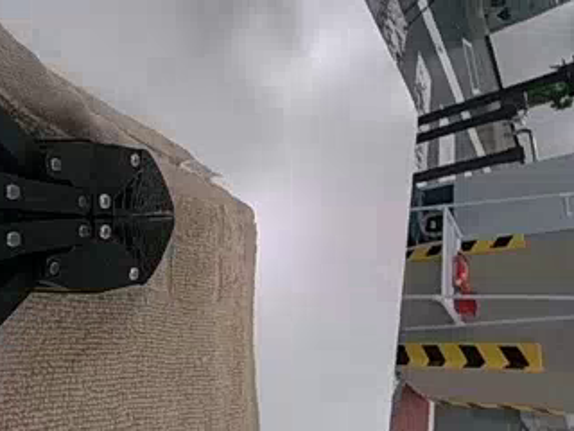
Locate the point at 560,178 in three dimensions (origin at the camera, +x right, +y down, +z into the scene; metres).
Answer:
(1.570, -0.211, 2.149)

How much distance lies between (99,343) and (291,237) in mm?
185

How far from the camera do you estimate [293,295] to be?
323mm

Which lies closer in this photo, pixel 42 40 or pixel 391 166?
pixel 42 40

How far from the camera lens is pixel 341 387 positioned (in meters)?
0.354

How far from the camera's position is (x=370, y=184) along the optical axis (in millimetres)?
483

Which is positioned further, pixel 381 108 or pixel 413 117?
pixel 413 117

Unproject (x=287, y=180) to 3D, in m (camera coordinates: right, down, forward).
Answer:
(0.001, -0.031, 0.344)

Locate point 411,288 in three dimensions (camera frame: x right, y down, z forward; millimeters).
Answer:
(739, 429, 2271)

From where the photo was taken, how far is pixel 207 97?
0.282 m

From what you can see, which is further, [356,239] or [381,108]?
[381,108]

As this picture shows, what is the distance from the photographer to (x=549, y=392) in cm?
192.5

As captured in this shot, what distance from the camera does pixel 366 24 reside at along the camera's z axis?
57.1 centimetres

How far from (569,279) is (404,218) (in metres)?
1.761

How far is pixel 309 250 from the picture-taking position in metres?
0.353

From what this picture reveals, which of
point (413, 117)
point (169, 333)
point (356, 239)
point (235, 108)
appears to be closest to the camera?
point (169, 333)

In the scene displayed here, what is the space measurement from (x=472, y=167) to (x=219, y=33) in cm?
190.8

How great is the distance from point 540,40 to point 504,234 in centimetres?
446.4

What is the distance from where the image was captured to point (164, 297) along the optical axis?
0.205m

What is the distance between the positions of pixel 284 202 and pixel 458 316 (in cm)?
181.3

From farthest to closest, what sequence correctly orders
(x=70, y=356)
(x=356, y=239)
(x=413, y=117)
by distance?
(x=413, y=117) → (x=356, y=239) → (x=70, y=356)

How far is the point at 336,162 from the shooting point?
42.2 centimetres

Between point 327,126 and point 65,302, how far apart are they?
31.8 cm
